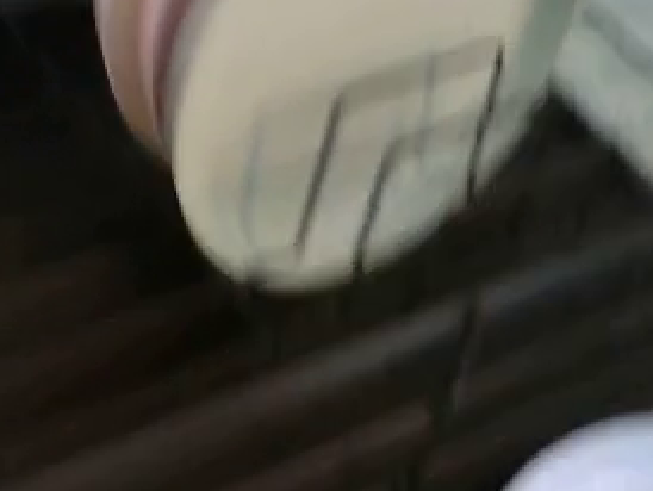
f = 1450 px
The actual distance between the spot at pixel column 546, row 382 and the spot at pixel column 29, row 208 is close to 219mm.
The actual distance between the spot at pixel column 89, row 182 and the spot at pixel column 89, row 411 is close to 126mm.
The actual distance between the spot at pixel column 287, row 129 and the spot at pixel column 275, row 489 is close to 132mm.
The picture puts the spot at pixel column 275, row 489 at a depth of 497mm.
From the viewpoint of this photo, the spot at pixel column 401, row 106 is 569mm away.
